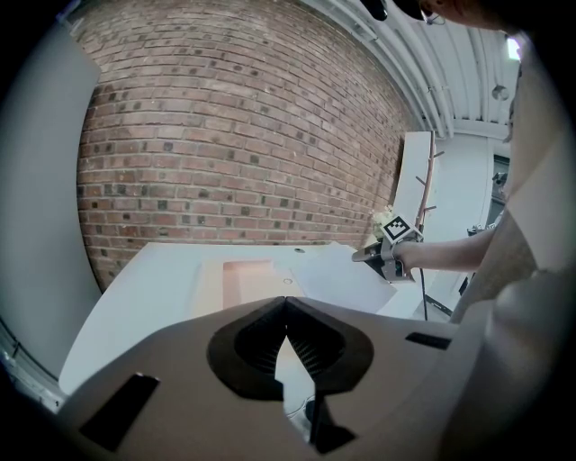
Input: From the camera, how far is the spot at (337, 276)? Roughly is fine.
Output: 39 centimeters
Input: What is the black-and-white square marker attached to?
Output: The device held in the person's hand
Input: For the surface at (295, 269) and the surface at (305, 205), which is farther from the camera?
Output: the surface at (305, 205)
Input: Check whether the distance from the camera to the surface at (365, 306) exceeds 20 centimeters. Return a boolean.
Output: true
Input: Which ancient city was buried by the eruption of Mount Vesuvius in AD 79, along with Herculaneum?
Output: Pompeii
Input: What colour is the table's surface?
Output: White
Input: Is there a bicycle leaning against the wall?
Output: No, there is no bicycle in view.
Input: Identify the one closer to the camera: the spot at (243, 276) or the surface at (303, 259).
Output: the spot at (243, 276)
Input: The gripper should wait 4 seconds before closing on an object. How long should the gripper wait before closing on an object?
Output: It should wait 4 seconds.
